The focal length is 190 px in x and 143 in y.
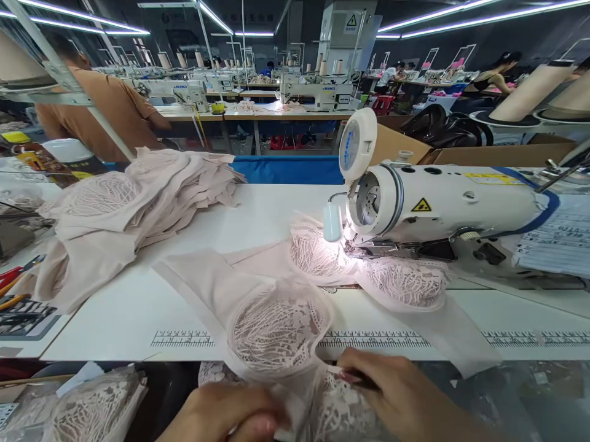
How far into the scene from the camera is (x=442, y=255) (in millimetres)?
439

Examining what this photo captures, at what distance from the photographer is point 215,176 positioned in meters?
0.472

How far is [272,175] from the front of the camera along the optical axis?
839mm

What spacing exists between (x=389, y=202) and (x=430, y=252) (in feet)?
1.101

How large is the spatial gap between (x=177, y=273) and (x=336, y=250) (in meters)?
0.308

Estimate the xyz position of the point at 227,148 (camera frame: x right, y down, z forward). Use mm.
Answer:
(-701, -1005, 1963)

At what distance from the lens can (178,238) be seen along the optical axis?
41.0cm

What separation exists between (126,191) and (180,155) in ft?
0.544

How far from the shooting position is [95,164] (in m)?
0.416

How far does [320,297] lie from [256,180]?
0.676m

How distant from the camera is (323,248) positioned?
38.0 cm

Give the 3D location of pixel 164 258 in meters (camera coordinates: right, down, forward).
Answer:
(-0.260, 0.100, 0.368)

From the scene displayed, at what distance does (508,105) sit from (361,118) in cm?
41.0

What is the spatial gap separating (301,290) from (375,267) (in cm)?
15.4

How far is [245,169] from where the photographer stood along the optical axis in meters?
0.805

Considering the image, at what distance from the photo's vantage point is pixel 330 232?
0.292m

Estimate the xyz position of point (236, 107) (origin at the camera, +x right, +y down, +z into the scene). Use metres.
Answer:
(-0.467, -1.187, 1.498)

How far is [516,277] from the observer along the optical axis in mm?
387
